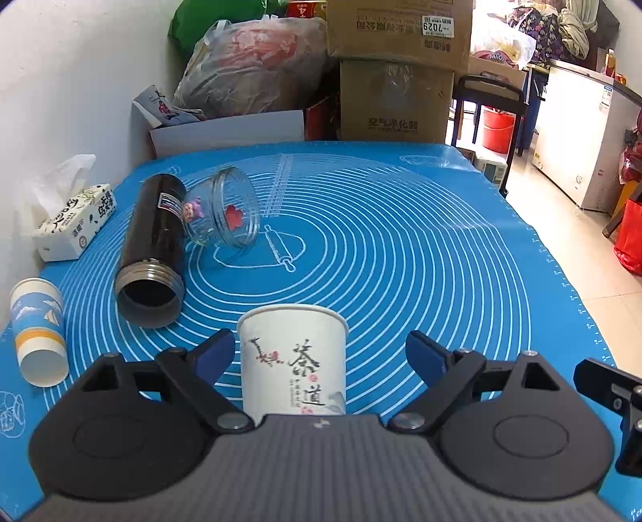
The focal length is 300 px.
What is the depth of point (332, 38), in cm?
40.9
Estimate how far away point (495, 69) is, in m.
0.49
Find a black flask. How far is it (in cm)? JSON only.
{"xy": [155, 245], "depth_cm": 22.1}
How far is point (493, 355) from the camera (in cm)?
19.4
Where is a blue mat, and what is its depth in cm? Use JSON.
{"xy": [401, 261], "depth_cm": 28.0}
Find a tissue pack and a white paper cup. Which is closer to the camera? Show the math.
Tissue pack: at (74, 221), depth ≈ 29.3 cm
White paper cup: at (293, 361), depth ≈ 13.6 cm
Comparison: 13.6 < 29.3
Closer: white paper cup
